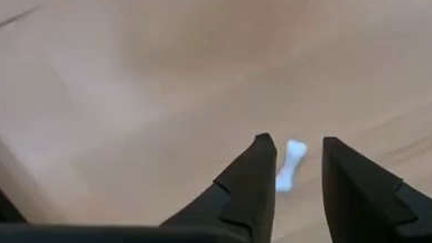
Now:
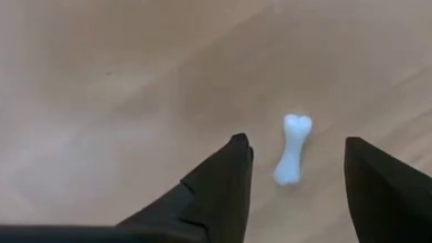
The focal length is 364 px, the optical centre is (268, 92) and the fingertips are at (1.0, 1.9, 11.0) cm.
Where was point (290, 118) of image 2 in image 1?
[291, 142]
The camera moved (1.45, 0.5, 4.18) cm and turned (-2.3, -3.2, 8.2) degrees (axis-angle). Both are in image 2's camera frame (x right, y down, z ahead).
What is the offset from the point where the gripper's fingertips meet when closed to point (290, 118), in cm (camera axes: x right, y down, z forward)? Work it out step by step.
In image 1: (291, 142)
Lens distortion: small
With the camera's turn undone = (291, 142) rotated by (2.3, 3.2, -8.2) degrees = (317, 122)
Parallax in x = 317 − 290 = 27 px
Pixels from centre = 317 − 268 = 49 px
Depth = (focal length × move right − pixels from centre × move ahead) / parallax = (364 × 1.45 − 49 × 4.18) / 27 = (527.8 − 204.82) / 27 = 322.98 / 27 = 12.0 cm
Right of the camera = (x − centre x) × depth / focal length = (290 − 268) × 12.0 / 364 = 0.7 cm
Down from the camera = (y − centre y) × depth / focal length = (118 − 92) × 12.0 / 364 = 0.9 cm
Offset = (right, down, depth) − fingertips = (0.7, 0.9, 12.0) − (1.0, 1.9, 11.0) = (-0.3, -1.0, 1.0) cm
Between the fingers? maybe
